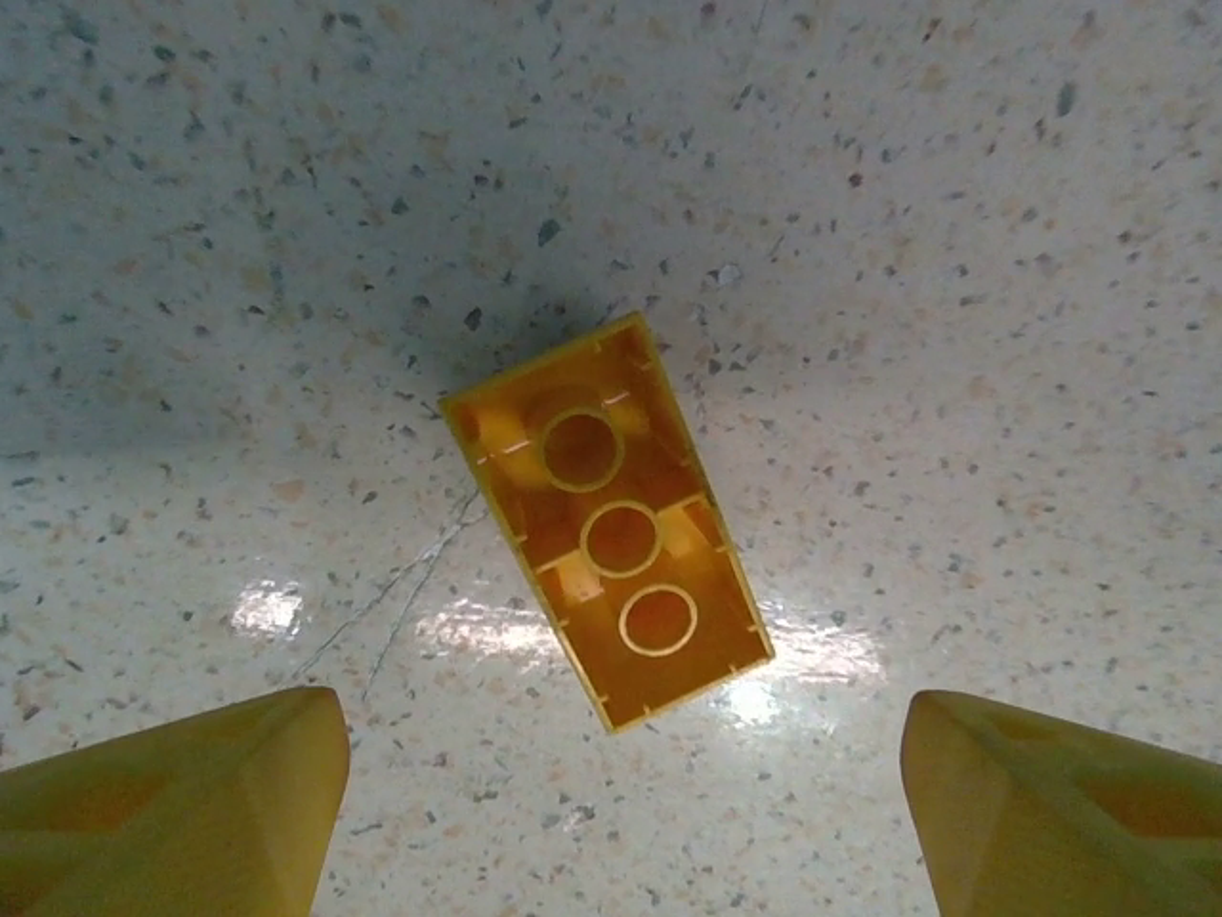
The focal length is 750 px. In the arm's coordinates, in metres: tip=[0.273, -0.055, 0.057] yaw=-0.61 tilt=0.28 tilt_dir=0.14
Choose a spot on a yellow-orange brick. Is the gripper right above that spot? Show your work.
Yellow-orange brick: at (608, 520)
Going straight down, the gripper lands at: (581, 609)
Gap right in the picture ~ 0.004 m
Gap up in the picture ~ 0.016 m
Picture right, in the arm's axes = (cos(yaw), sin(yaw)) = (cos(-0.61), sin(-0.61)) = (0.820, -0.573)
Picture up, in the arm's axes = (-sin(yaw), cos(yaw)) = (0.573, 0.820)
Move = gap right * picture right + gap up * picture up = 0.004 * (0.820, -0.573) + 0.016 * (0.573, 0.820) = (0.012, 0.011) m
Target = tip + move = (0.273, -0.055) + (0.012, 0.011) = (0.285, -0.044) m
Distance to move = sqrt(0.012**2 + 0.011**2) = 0.016 m
Lined up (within 0.02 m)? 0.016 < 0.02, so yes
